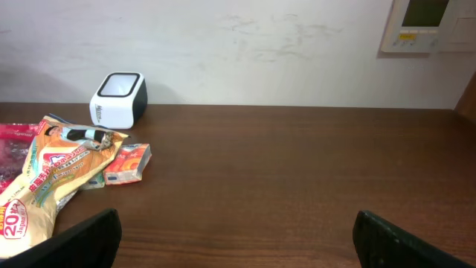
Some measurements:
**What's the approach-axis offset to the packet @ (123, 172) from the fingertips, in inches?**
About 8.7 in.

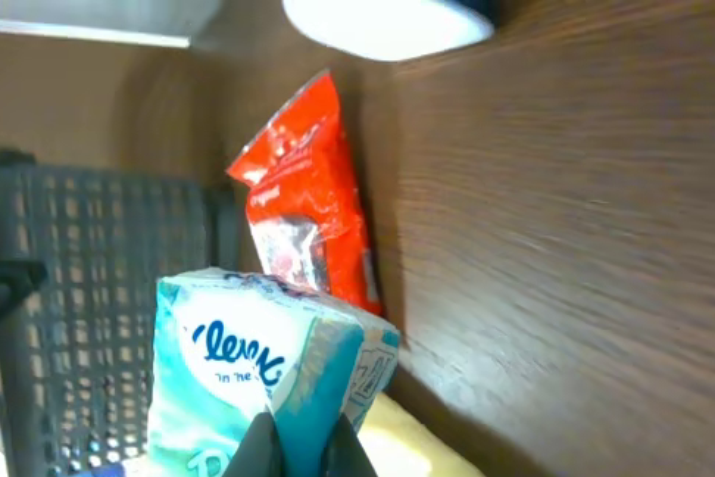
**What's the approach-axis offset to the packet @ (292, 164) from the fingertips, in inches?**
About 8.2 in.

